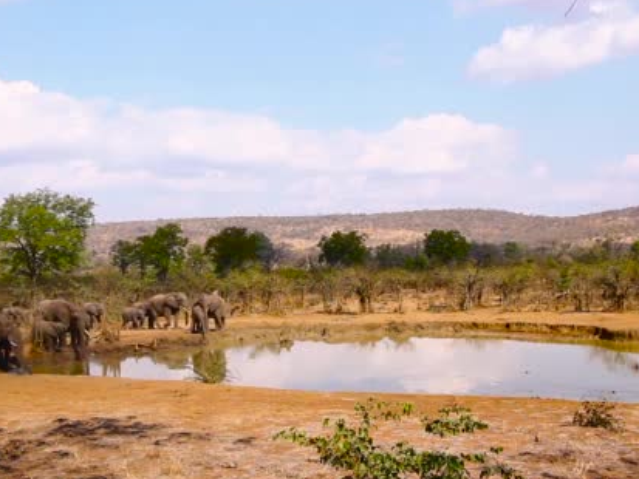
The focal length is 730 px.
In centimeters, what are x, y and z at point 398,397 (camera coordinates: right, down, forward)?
(157, 317, 1448)

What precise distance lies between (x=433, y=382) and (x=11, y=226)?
93.4 feet

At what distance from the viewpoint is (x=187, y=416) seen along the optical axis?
1262 cm

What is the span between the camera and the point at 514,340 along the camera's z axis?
29.4 m

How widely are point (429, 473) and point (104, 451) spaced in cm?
650

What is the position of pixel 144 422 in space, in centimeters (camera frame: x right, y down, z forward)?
(-293, 307, 1206)

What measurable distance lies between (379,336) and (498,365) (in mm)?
9585

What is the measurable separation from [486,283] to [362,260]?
78.0 feet

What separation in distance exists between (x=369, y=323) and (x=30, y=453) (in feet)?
85.0

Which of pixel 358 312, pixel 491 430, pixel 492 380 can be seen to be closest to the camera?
pixel 491 430

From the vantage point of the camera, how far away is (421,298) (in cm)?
4849

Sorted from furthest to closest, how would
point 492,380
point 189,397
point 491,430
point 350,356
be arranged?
1. point 350,356
2. point 492,380
3. point 189,397
4. point 491,430

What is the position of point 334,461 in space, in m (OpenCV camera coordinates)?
(0.10, 1.48, 4.83)

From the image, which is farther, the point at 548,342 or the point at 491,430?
the point at 548,342

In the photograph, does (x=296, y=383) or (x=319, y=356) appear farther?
(x=319, y=356)

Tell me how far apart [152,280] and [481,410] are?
124 feet

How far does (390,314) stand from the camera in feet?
130

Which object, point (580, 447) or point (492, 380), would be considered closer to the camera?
point (580, 447)

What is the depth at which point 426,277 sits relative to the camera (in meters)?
47.8

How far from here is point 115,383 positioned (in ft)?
55.6

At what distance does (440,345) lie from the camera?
96.1 ft

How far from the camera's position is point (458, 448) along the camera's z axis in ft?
32.6

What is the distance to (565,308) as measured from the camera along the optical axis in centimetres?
3789
